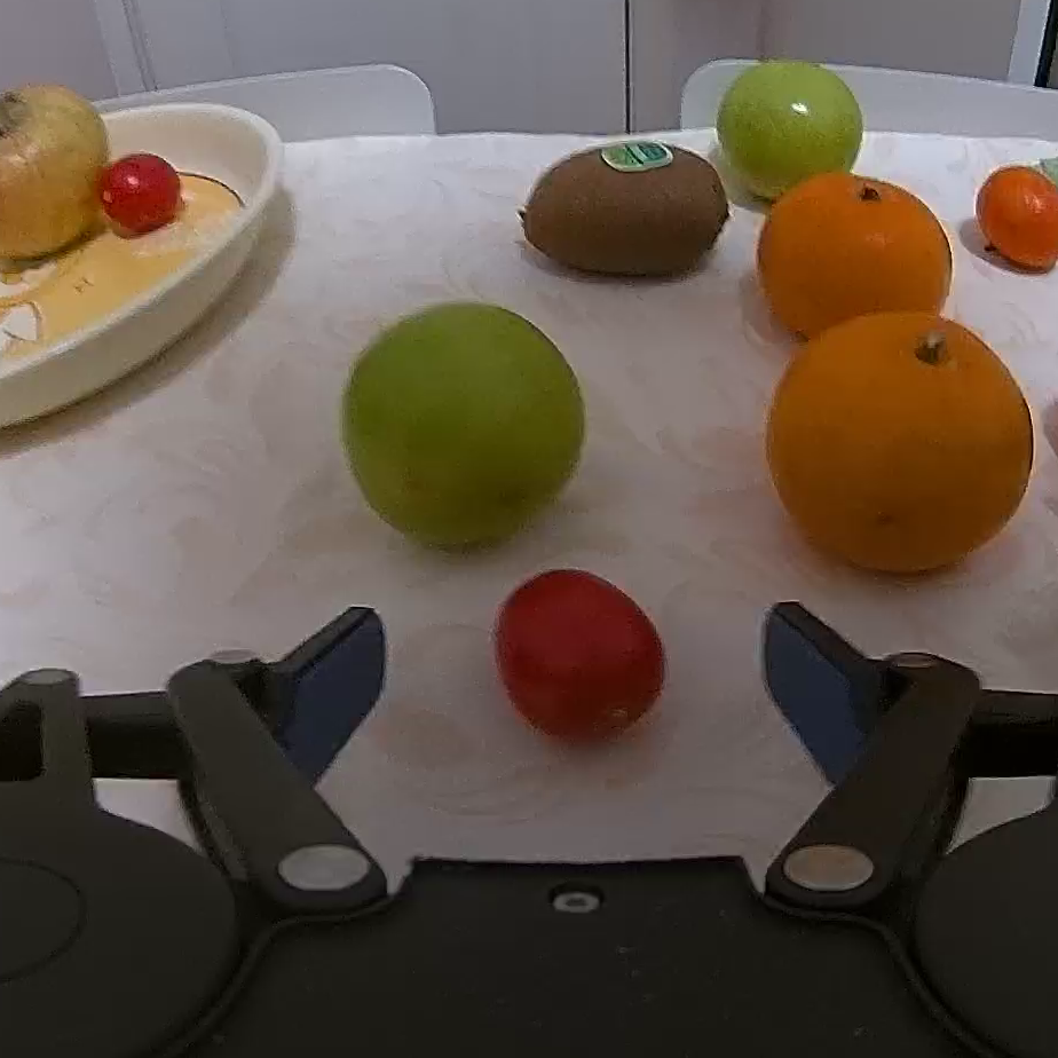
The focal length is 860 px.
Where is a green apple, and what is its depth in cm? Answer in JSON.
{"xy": [464, 425], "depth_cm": 16.8}
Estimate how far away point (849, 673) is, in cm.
10.6
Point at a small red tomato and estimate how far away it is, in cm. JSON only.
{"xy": [578, 670], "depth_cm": 14.8}
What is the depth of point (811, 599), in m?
0.18
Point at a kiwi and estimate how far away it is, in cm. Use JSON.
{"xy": [625, 211], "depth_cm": 25.5}
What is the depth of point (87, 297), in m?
0.27
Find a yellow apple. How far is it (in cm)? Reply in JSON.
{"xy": [24, 171], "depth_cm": 25.8}
